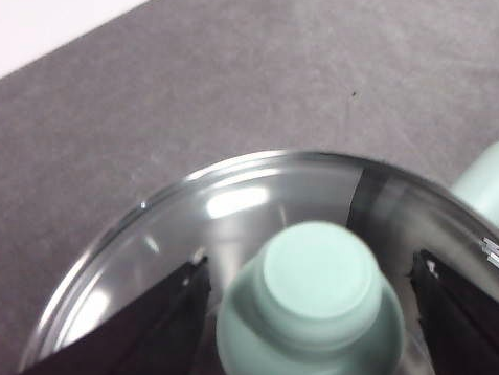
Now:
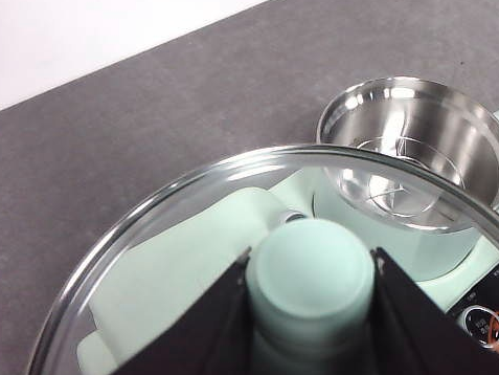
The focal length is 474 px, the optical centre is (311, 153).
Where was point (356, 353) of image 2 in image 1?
on the gripper
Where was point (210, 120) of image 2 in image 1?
out of view
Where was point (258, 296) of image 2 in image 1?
moved
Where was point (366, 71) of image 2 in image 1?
[216, 136]
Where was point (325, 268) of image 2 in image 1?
moved
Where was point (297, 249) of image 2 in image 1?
moved
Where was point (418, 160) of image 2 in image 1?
hidden
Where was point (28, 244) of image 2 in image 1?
out of view
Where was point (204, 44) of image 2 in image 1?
out of view
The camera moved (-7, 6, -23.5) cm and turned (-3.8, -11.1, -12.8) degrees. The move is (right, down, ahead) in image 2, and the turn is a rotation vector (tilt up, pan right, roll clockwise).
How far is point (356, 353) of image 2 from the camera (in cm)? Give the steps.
In image 1: it moves with the camera, so can't triangulate
Depth ≈ 10.6 cm
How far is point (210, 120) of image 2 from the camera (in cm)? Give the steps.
In image 1: out of view, so can't triangulate
Depth ≈ 57.5 cm
